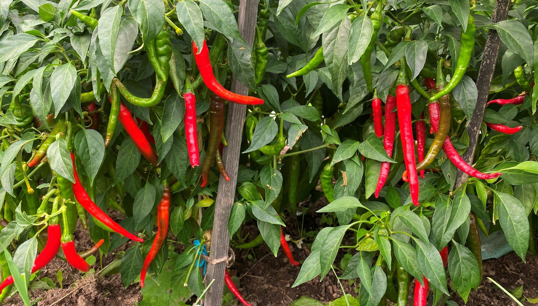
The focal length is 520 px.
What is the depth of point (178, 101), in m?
0.61
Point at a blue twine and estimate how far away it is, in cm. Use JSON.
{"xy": [203, 252], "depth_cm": 78.2}
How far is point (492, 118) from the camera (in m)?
0.64
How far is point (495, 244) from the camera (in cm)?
92.7
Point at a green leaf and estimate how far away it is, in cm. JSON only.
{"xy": [513, 222], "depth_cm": 57.5}
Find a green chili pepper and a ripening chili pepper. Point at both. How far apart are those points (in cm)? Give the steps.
Green chili pepper: at (461, 59), depth ≈ 55.6 cm
Ripening chili pepper: at (406, 131), depth ≈ 59.9 cm
Difference in the image plane ≈ 8.8 cm
Depth difference = 59.9 - 55.6 = 4.3 cm
Total distance = √(difference in the image plane² + depth difference²) = √(8.8² + 4.3²) = 9.8 cm
